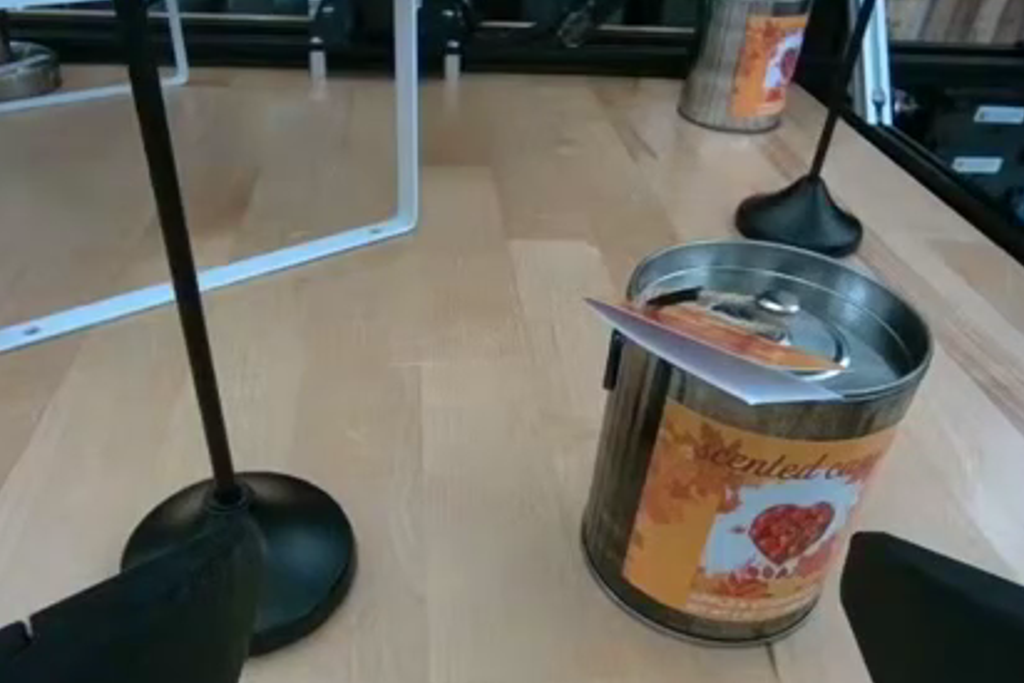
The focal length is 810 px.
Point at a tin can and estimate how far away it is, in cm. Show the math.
Location: (756, 3)
Edge pixels: (701, 41), (796, 61)
Span in the image = √((796 - 701)² + (61 - 41)²) = 97 px
Real span ≈ 6.7 cm
Distance from the camera = focal length × real span / span in the image = 810 × 6.7 / 97 = 55.9 cm
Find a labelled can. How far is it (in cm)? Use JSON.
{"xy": [729, 478], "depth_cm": 19.3}
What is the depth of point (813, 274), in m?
0.22
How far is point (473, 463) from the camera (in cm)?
28.8
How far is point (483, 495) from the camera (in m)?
0.28
